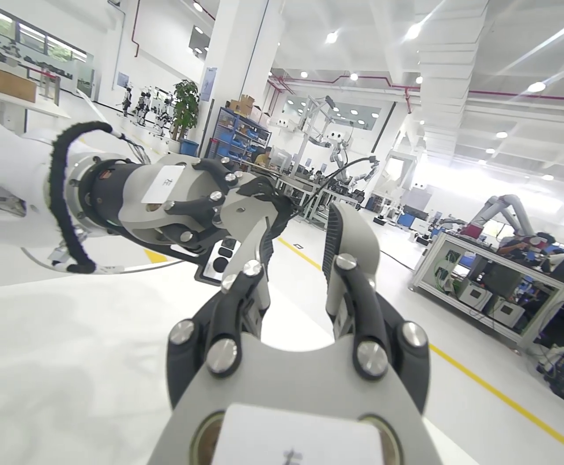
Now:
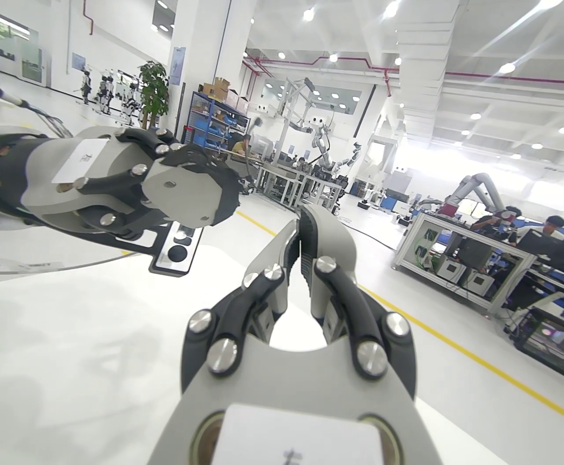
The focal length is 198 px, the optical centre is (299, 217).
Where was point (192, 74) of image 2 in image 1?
[221, 91]
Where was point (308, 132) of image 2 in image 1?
[326, 147]
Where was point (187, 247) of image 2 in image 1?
[229, 259]
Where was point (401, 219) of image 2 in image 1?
[419, 237]
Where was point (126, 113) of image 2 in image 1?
[159, 125]
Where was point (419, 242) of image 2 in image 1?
[439, 263]
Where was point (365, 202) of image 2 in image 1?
[381, 218]
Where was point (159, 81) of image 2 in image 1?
[191, 97]
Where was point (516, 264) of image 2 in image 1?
[550, 295]
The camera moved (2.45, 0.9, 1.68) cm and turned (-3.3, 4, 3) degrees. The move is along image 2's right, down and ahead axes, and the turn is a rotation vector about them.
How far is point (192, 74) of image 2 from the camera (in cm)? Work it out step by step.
Match in image 1: (221, 91)
Lens distortion: small
With the camera's turn undone = (221, 91) rotated by (3.3, -4, -3) degrees = (194, 75)
Shift in x = 194 - 192 = 2 px, too small to triangulate
Depth by eye ≈ 420.1 cm
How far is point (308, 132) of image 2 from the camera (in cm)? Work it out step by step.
Match in image 1: (326, 147)
Lens distortion: small
With the camera's turn undone = (326, 147) rotated by (3.3, -4, -3) degrees = (308, 133)
Shift in y = 133 - 132 = 1 px, too small to triangulate
Depth by eye ≈ 444.4 cm
